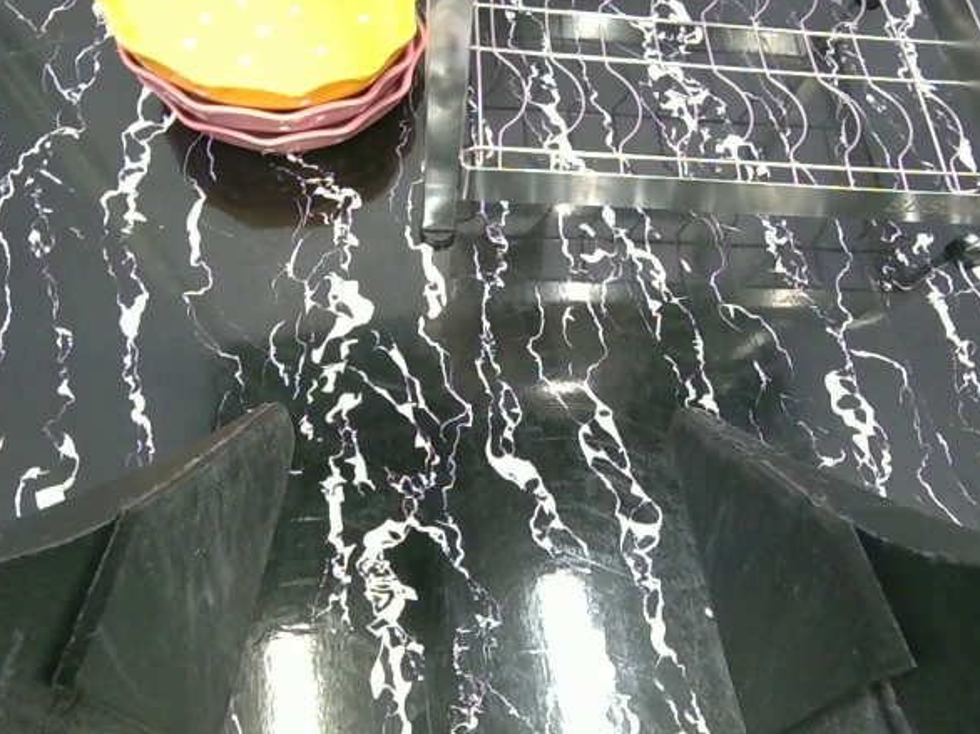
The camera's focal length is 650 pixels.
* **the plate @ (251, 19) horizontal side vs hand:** Left
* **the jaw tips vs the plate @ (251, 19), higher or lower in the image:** Lower
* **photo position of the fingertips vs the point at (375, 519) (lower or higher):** Higher
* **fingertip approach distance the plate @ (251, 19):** 343 millimeters
